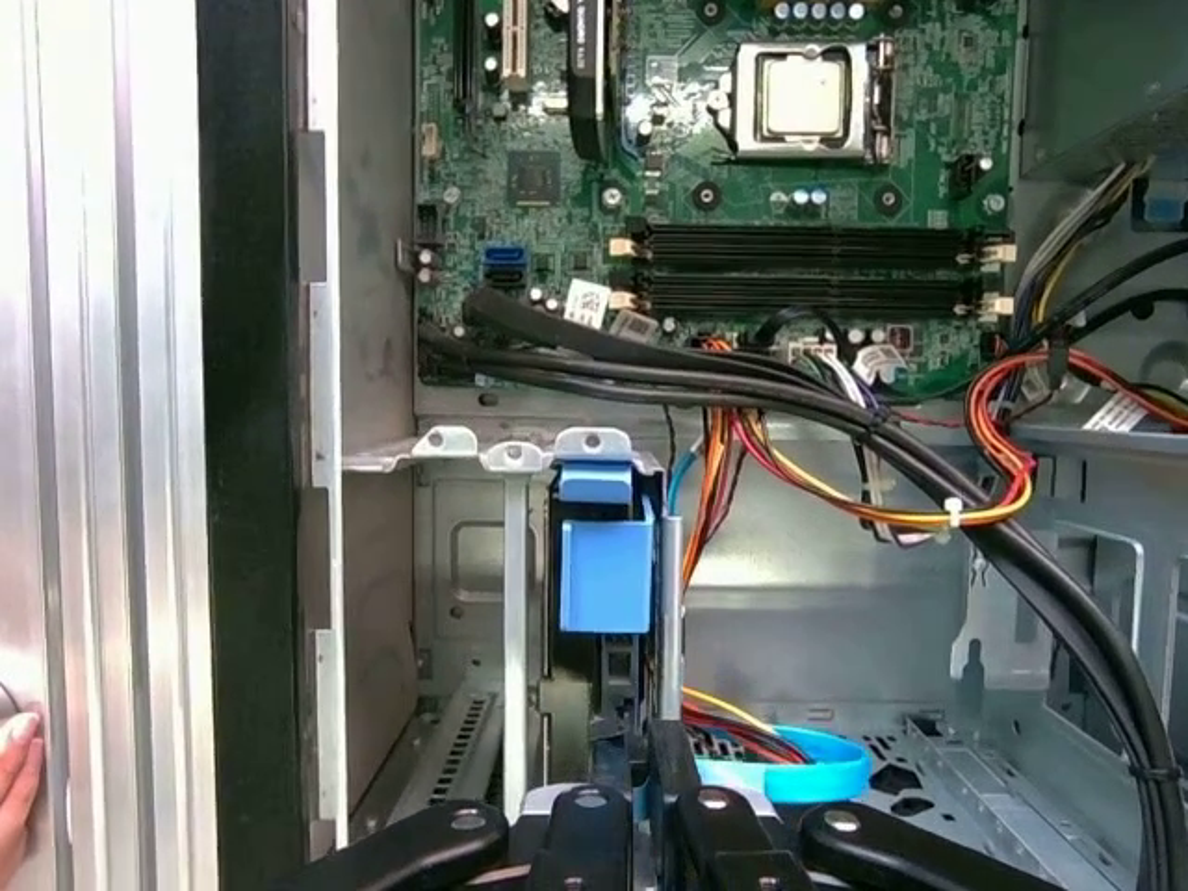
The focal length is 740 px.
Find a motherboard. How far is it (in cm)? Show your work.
Location: (743, 132)
Edges: (418, 173), (1008, 198)
Span in the image = sqrt((1008 - 418)^2 + (198 - 173)^2) = 591 px
Real span: about 24.3 cm
Distance = focal length * real span / span in the image = 740 * 24.3 / 591 = 30.4 cm
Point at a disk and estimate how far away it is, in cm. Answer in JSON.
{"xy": [606, 567], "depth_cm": 17.1}
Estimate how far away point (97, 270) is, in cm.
32.4
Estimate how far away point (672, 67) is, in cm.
29.9
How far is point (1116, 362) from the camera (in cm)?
31.4
